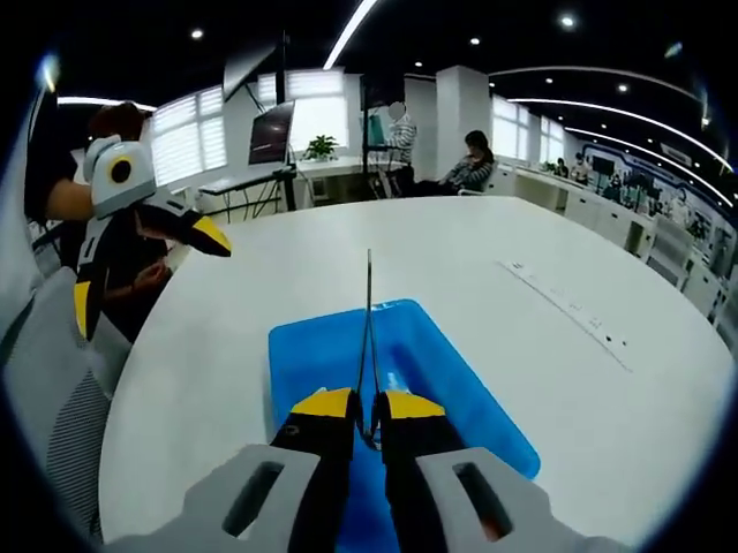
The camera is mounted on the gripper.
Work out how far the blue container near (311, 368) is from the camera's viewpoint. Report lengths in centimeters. 19.0
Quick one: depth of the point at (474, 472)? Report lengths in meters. 0.046
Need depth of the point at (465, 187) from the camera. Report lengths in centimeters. 192.5
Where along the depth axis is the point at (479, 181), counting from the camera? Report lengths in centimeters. 184.4
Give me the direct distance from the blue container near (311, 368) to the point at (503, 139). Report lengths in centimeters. 575.5
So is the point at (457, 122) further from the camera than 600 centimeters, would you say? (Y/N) N
